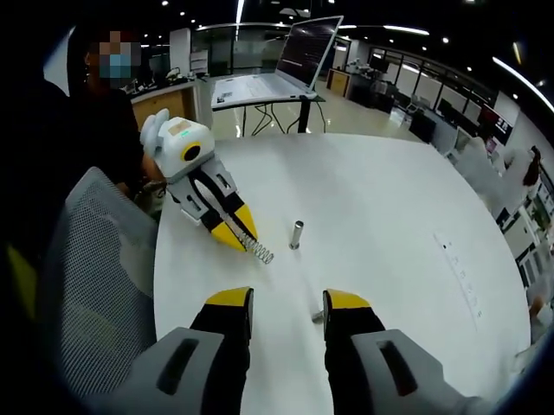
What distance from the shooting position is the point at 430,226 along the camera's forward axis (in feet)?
1.125

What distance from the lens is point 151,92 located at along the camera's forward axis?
1.241 m

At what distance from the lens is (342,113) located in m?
3.175

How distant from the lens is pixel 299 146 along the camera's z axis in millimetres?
495

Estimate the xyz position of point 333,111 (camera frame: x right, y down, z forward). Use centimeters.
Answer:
(99.7, -201.4, 320.8)

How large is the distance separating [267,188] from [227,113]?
2.925 metres

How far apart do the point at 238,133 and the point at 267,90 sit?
195.8 centimetres

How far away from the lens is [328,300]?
0.312 ft

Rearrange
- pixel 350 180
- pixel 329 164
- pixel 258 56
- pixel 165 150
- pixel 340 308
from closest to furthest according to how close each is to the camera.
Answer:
pixel 340 308 < pixel 165 150 < pixel 350 180 < pixel 329 164 < pixel 258 56

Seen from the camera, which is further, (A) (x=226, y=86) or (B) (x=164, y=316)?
(A) (x=226, y=86)

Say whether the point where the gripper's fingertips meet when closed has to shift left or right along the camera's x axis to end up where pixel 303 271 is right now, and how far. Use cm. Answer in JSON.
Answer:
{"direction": "right", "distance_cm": 2.4}

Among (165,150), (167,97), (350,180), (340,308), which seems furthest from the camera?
(167,97)

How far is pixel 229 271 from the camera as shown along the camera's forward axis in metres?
0.249

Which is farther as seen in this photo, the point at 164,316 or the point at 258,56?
the point at 258,56

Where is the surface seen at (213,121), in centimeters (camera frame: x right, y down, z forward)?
(-107.5, -135.9, 239.7)

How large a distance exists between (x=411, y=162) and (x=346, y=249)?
0.505 metres

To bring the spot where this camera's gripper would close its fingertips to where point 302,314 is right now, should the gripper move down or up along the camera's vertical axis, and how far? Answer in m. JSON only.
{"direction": "down", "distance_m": 0.077}

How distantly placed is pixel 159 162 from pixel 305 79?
0.416m

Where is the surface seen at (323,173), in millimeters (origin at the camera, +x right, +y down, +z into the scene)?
(92, -89, 420)

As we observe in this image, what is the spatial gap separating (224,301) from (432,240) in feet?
1.427

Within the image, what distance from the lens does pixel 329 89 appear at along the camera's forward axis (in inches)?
182.30

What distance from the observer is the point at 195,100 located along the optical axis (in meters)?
1.622

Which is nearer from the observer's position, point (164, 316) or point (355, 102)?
point (164, 316)

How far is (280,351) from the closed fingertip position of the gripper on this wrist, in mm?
128

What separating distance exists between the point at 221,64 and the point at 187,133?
602.2 centimetres

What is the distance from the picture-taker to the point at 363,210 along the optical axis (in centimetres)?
35.3

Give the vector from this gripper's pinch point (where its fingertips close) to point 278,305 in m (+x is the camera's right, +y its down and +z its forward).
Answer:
(-0.012, 0.066, 0.098)
